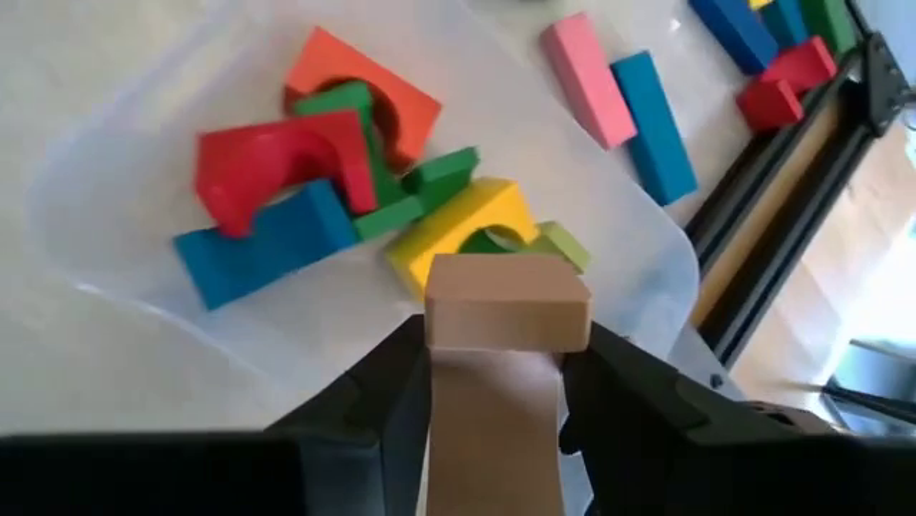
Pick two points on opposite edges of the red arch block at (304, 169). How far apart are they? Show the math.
Physical size ≈ 6.2 cm
Edge pixels: (197, 190), (367, 158)
Size in pixels = sqrt((367 - 197)^2 + (190 - 158)^2) = 173 px
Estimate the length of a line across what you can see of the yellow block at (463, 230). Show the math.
Physical size ≈ 6.5 cm
Edge pixels: (394, 266), (522, 200)
Size in pixels = sqrt((522 - 394)^2 + (266 - 200)^2) = 144 px
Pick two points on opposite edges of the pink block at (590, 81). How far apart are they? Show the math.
Physical size ≈ 2.7 cm
Edge pixels: (565, 93), (610, 73)
Size in pixels = sqrt((610 - 565)^2 + (93 - 73)^2) = 49 px
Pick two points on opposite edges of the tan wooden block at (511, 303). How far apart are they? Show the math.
Physical size ≈ 2.9 cm
Edge pixels: (425, 303), (590, 303)
Size in pixels = 590 - 425 = 165 px
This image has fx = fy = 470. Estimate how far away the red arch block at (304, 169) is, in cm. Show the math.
Depth = focal length * physical size / size in pixels = 470 * 6.2 / 173 = 16.8 cm
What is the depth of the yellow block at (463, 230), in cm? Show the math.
Depth = focal length * physical size / size in pixels = 470 * 6.5 / 144 = 21.2 cm
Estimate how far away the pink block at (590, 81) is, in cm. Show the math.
Depth = focal length * physical size / size in pixels = 470 * 2.7 / 49 = 25.9 cm
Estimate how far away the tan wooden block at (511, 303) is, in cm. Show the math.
Depth = focal length * physical size / size in pixels = 470 * 2.9 / 165 = 8.3 cm
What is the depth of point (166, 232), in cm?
19.4
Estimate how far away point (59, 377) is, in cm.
17.8
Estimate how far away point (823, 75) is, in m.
0.323
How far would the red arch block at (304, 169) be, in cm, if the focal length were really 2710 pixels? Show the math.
Depth = focal length * physical size / size in pixels = 2710 * 6.2 / 173 = 97.1 cm
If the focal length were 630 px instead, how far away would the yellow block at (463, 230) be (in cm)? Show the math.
Depth = focal length * physical size / size in pixels = 630 * 6.5 / 144 = 28.4 cm
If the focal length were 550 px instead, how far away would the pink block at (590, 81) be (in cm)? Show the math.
Depth = focal length * physical size / size in pixels = 550 * 2.7 / 49 = 30.3 cm
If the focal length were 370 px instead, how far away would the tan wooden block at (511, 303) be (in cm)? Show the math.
Depth = focal length * physical size / size in pixels = 370 * 2.9 / 165 = 6.5 cm
